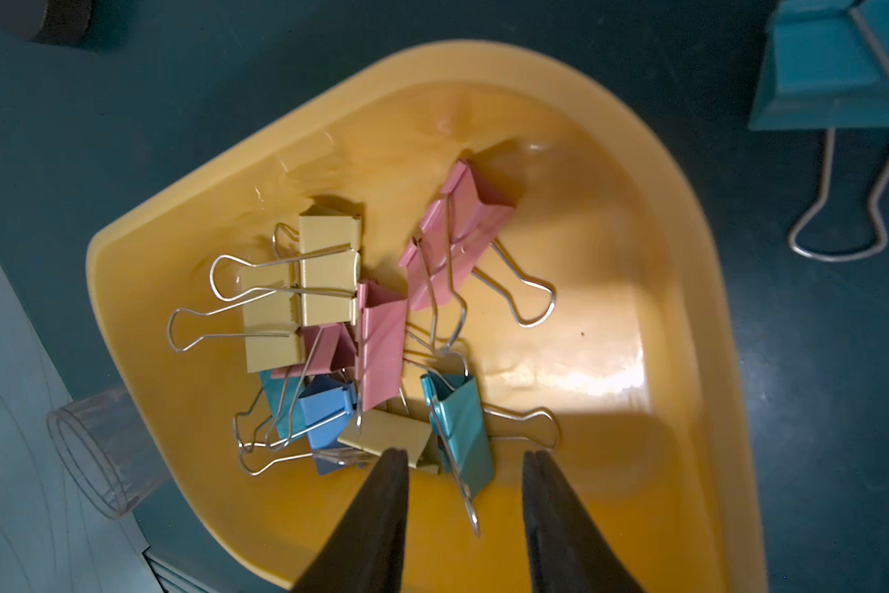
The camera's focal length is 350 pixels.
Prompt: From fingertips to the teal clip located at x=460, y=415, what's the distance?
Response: Around 2.2in.

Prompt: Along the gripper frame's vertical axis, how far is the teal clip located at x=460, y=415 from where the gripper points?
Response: 1.2in down.

